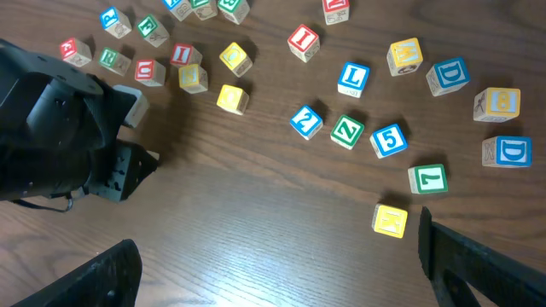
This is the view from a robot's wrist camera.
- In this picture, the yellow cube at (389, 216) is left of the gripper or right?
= right
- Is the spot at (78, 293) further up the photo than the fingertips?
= no
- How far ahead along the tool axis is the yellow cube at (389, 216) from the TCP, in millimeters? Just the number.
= 177
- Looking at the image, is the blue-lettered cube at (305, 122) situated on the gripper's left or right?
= right
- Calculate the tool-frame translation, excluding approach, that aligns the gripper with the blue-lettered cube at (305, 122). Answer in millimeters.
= 42 right and 36 down
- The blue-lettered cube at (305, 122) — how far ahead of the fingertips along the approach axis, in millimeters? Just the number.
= 251
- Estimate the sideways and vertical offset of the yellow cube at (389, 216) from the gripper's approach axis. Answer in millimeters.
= 131 right and 120 down
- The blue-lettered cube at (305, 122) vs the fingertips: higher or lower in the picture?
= higher
